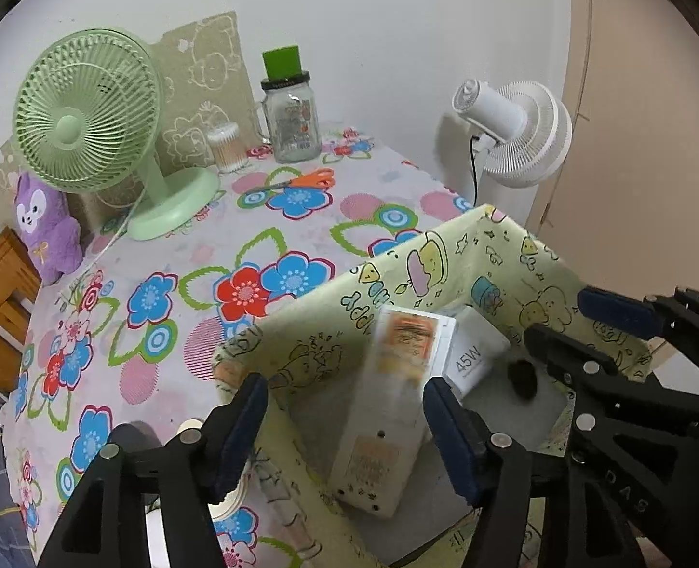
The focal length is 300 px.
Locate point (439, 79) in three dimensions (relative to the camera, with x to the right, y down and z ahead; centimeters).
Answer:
(21.8, -49.9, 57.0)

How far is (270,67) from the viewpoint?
1.055ft

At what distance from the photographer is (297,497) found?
9.3 centimetres

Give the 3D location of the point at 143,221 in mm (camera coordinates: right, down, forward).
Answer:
(-302, -97, 354)

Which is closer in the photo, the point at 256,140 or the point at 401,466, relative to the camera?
the point at 401,466

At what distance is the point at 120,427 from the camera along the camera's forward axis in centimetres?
17.1

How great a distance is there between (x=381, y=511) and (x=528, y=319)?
15.5 cm

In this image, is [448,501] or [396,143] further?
[396,143]

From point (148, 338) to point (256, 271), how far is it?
136 millimetres

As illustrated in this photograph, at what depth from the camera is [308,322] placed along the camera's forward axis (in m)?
0.143

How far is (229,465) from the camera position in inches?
2.50

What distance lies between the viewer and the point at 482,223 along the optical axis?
18.3 centimetres

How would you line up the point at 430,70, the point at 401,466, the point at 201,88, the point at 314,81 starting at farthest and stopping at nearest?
the point at 430,70
the point at 314,81
the point at 201,88
the point at 401,466

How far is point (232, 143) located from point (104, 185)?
0.715ft

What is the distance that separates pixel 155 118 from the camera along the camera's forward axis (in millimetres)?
240

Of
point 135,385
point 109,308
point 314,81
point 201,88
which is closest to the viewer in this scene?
point 135,385

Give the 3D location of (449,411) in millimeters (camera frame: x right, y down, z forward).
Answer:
(32, 40, 85)

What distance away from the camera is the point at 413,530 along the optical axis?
0.440 ft

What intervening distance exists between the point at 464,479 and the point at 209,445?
0.070 m

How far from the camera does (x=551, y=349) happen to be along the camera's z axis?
108 mm

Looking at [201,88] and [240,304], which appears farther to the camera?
[201,88]

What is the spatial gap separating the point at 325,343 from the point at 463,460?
103 mm

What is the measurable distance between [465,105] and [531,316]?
0.532 meters
